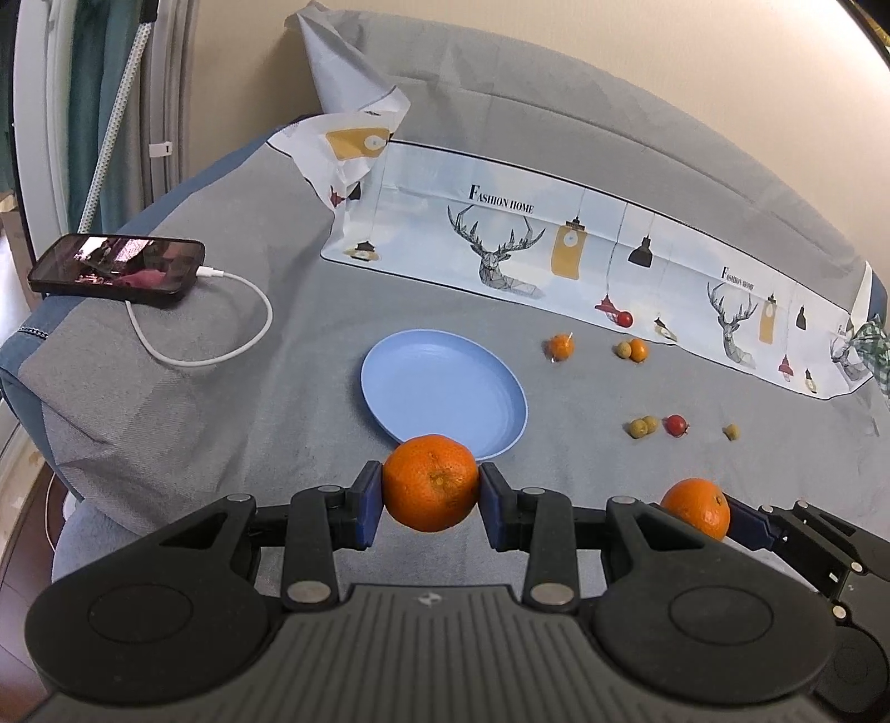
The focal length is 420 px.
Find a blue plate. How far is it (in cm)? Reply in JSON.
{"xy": [445, 384], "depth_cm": 49.0}
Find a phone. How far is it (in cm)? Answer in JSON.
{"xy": [117, 271], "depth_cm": 24.2}
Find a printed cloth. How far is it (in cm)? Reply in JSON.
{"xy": [557, 245], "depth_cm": 74.9}
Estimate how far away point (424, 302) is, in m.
0.606
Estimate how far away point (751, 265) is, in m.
0.744
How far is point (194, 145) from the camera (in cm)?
79.9
